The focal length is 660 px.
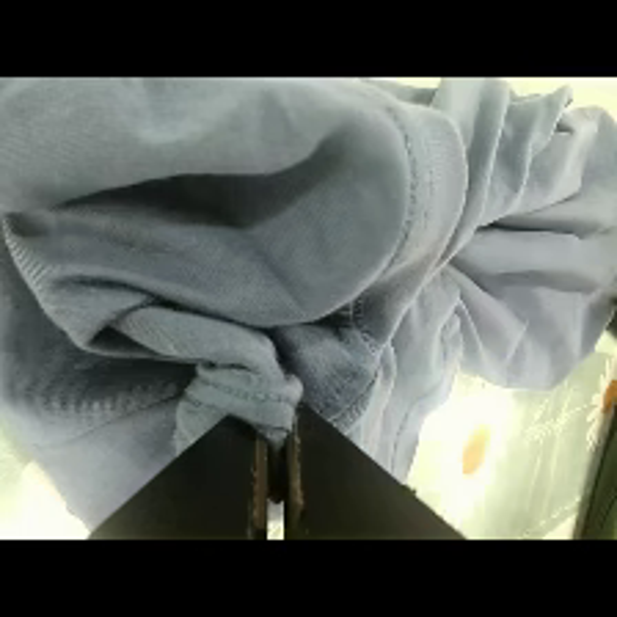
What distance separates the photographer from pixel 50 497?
0.215 metres

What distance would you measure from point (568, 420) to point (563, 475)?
6.5cm

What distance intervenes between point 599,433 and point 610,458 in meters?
0.065

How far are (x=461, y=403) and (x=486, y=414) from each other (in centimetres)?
4.4

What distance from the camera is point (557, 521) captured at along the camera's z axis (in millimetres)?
657

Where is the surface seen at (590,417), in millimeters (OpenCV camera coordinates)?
(300, 97, 654)

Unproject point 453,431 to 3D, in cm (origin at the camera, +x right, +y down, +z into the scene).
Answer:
(10.7, 7.2, 42.8)

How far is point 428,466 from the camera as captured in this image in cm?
41.4

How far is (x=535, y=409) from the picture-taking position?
531 mm

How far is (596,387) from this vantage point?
64.2 centimetres

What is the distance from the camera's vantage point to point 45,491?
213 mm

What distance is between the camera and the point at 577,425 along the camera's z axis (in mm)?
628

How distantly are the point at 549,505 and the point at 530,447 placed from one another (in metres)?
0.115

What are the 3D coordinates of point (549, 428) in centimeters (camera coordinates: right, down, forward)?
(22.5, 9.4, 56.9)

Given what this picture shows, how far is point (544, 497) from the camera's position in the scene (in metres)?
0.604

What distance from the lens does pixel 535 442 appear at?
550 mm

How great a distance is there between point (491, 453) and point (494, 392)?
0.173ft
